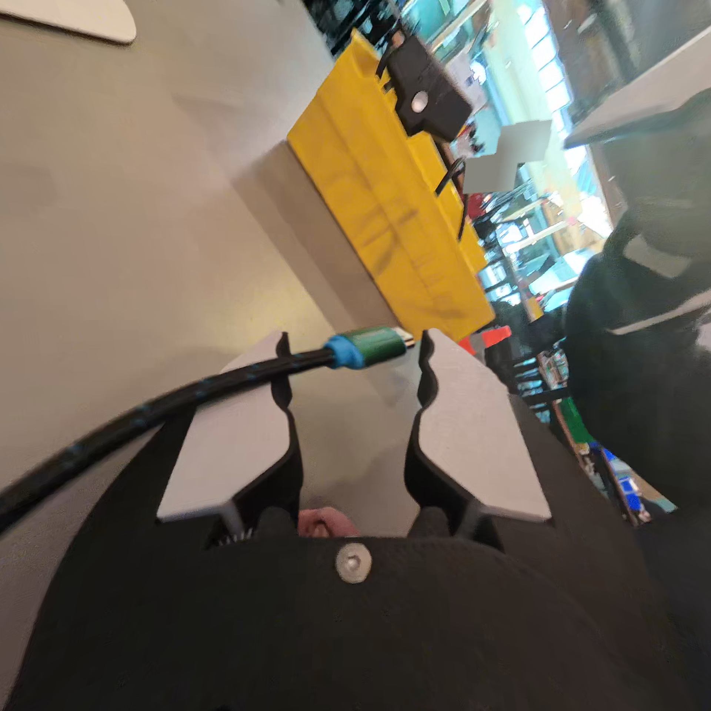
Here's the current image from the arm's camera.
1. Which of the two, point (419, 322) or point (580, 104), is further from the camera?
point (580, 104)
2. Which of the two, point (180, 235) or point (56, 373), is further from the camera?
point (180, 235)
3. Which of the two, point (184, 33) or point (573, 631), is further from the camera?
point (184, 33)
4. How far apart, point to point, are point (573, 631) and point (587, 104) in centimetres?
692.1
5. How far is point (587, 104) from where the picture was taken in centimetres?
456.5
